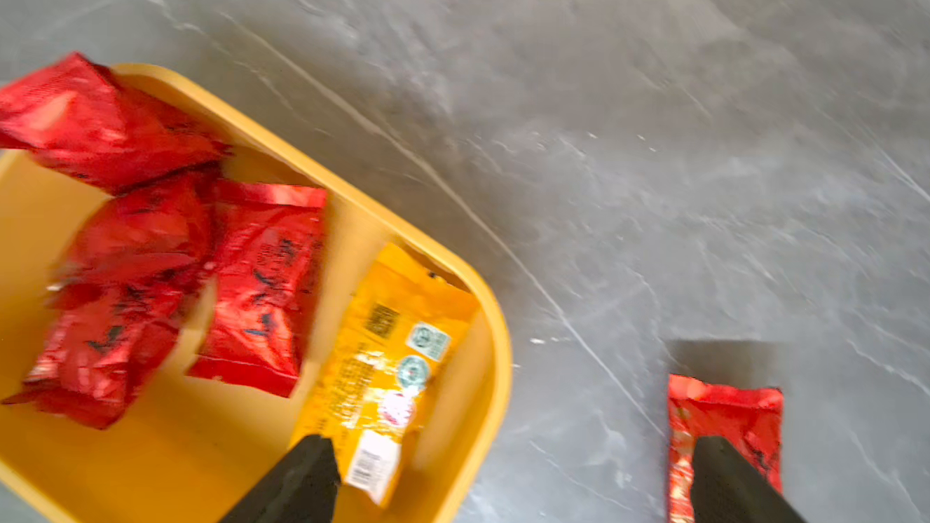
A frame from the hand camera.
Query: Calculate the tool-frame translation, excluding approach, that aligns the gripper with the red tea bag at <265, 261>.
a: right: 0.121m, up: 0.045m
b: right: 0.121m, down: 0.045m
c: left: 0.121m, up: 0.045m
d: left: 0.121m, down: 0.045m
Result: d
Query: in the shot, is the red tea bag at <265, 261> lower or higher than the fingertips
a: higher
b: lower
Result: a
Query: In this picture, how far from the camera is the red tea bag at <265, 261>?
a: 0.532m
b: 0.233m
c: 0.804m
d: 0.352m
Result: b
